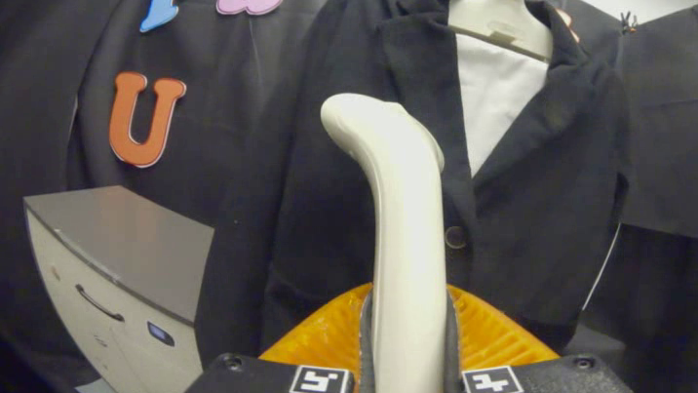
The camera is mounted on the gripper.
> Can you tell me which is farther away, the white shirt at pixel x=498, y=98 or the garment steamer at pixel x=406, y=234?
The white shirt
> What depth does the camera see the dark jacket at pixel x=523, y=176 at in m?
About 0.26 m
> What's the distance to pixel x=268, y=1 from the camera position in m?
About 0.69 m
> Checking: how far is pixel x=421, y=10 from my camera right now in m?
About 0.26 m
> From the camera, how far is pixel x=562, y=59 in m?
About 0.25 m
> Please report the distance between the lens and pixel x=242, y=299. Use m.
About 0.27 m
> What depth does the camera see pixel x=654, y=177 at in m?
About 0.49 m
